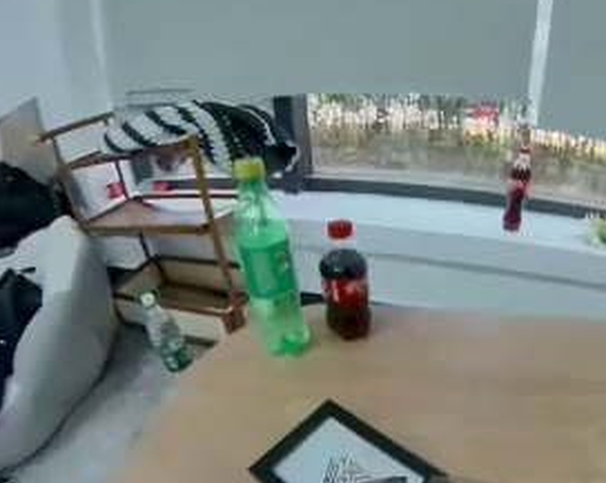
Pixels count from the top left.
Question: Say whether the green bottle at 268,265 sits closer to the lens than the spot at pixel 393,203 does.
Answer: yes

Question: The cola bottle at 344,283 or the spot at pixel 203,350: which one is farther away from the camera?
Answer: spot at pixel 203,350

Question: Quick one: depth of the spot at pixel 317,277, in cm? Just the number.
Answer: 124

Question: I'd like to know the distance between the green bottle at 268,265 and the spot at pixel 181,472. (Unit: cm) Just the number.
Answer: 24

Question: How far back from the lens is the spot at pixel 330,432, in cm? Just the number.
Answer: 31

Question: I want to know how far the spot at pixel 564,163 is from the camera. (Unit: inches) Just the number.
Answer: 39

